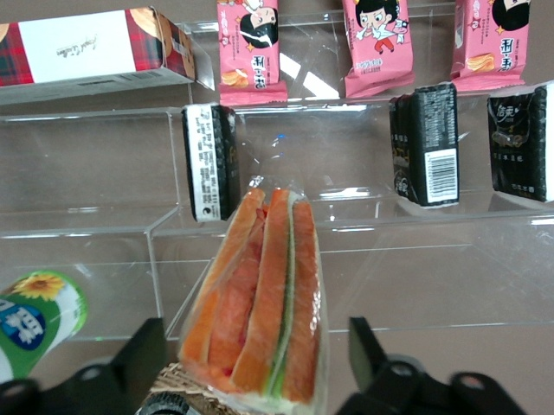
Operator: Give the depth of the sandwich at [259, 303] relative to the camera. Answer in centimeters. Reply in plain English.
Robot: The camera is 13.5 centimetres from the sandwich at [259, 303].
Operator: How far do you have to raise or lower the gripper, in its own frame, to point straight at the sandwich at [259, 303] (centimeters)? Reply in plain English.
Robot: 1.7 centimetres up.
